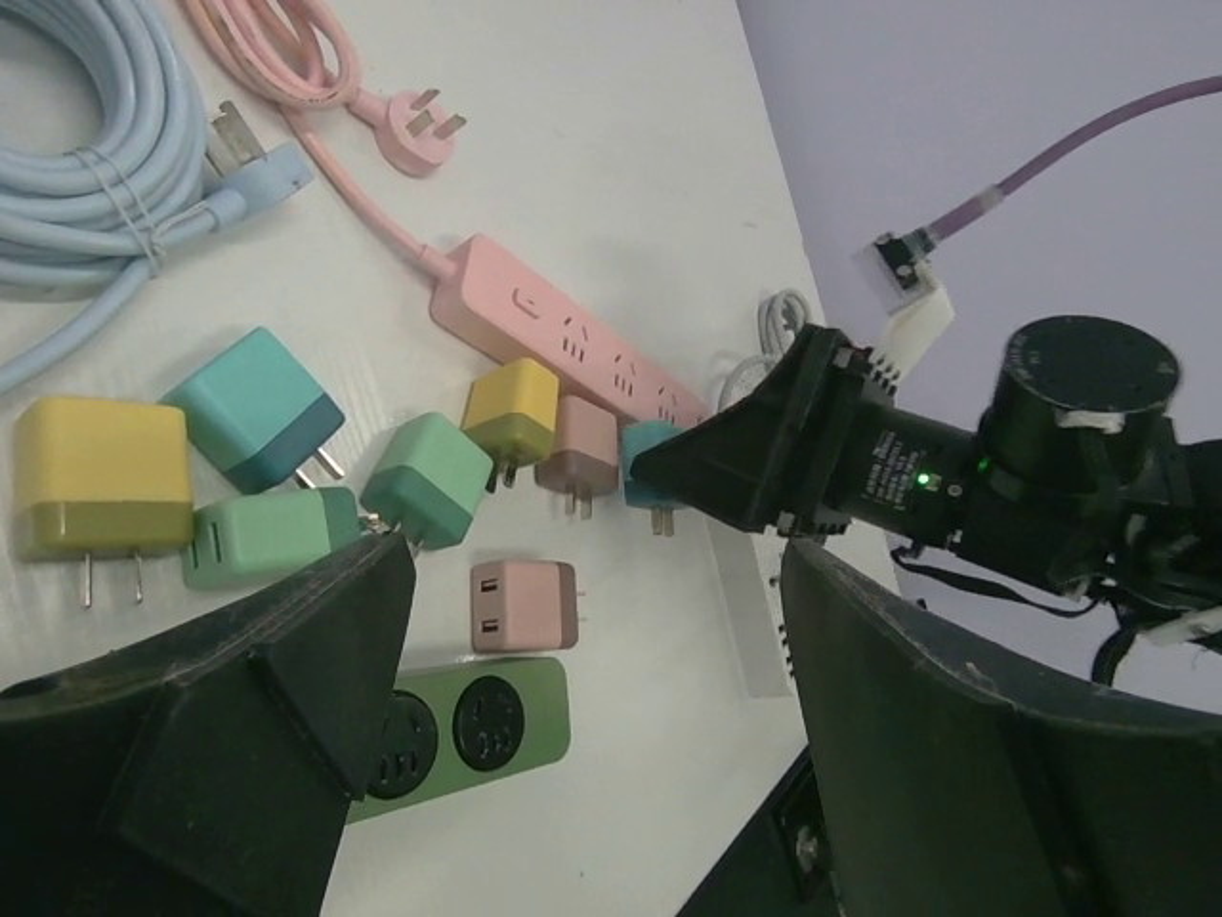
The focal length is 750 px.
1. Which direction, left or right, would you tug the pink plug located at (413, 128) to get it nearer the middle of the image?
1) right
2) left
1
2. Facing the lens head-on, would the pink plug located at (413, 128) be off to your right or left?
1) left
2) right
2
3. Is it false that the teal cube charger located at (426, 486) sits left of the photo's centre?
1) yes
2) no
2
